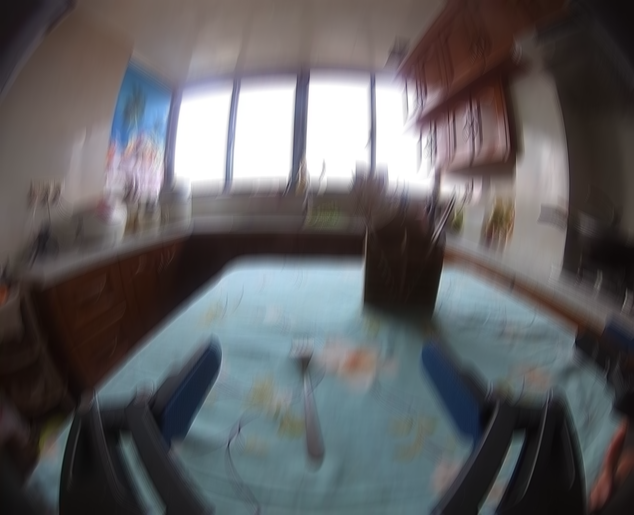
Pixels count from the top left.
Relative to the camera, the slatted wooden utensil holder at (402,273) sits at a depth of 0.31 m.
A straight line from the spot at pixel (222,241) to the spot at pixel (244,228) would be 0.17 m long.
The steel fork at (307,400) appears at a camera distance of 0.16 m.
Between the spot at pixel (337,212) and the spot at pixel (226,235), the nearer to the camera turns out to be the spot at pixel (226,235).
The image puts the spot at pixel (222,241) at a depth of 1.39 m.
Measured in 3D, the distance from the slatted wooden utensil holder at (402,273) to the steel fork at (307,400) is 0.20 m.
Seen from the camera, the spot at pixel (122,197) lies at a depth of 1.22 m.
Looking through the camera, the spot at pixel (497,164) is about 1.07 m away.
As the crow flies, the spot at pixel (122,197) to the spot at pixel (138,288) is 0.95 m.
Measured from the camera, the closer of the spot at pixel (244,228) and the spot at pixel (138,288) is the spot at pixel (138,288).
